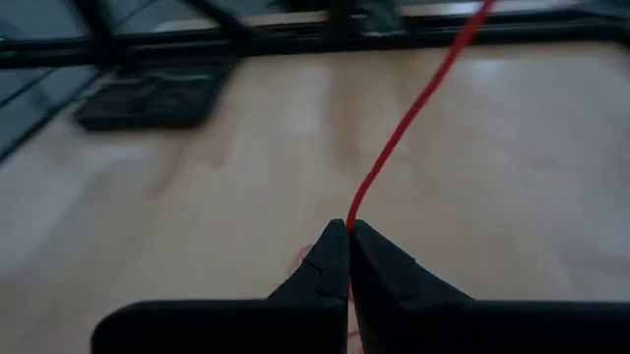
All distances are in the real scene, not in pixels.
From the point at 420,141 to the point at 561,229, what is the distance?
0.132 meters

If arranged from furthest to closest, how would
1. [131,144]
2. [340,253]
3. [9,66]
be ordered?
[9,66], [131,144], [340,253]

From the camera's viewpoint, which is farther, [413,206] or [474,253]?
[413,206]

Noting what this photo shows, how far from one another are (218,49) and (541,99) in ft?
1.391

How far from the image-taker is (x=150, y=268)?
8.99 inches

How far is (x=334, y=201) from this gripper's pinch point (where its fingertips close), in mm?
152

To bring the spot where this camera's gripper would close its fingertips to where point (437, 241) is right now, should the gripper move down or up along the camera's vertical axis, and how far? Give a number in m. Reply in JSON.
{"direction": "down", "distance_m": 0.026}

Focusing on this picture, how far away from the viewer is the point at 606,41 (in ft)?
1.381

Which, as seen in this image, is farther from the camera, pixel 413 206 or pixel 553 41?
pixel 553 41

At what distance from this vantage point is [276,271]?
219mm

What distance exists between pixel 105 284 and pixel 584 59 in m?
0.554

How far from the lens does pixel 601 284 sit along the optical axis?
0.635 feet

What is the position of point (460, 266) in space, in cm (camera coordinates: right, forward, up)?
(9.4, 21.0, -5.8)

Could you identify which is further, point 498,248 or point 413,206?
point 413,206

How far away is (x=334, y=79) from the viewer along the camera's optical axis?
409 mm

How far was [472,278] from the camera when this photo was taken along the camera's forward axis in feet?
0.667

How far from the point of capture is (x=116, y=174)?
30.8 centimetres

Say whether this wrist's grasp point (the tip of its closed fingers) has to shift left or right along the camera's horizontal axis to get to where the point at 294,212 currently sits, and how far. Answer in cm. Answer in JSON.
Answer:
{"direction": "left", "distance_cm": 2.9}

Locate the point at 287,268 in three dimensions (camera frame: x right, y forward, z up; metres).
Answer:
(-0.020, 0.220, -0.062)

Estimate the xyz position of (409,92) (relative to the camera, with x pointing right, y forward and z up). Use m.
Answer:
(0.106, 0.370, 0.099)

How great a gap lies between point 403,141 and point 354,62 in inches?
7.20

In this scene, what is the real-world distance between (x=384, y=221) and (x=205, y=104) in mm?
243

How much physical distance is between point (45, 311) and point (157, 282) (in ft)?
0.238

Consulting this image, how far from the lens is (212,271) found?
0.732 ft

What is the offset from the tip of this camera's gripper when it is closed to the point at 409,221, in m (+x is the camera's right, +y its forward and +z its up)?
(0.058, 0.130, -0.014)

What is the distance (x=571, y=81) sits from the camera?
36.0 cm

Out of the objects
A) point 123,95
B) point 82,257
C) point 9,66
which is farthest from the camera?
point 9,66
